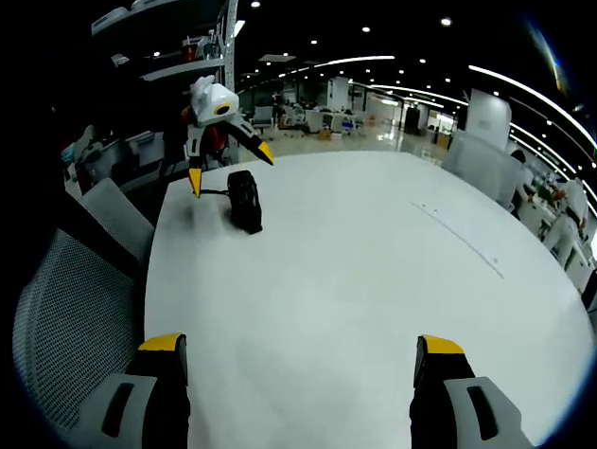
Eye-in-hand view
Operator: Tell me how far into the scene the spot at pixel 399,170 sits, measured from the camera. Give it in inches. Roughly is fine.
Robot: 26 inches from the camera.
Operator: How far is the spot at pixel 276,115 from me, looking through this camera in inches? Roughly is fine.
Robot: Close to 169 inches.
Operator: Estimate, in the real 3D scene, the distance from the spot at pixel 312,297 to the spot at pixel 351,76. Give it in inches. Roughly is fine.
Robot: Roughly 258 inches.
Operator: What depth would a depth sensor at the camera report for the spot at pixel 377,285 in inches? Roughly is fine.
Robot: I'd estimate 10 inches.
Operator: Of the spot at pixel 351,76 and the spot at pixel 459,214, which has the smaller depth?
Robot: That's the spot at pixel 459,214.
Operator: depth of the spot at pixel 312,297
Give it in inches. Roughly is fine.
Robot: Looks like 9 inches.
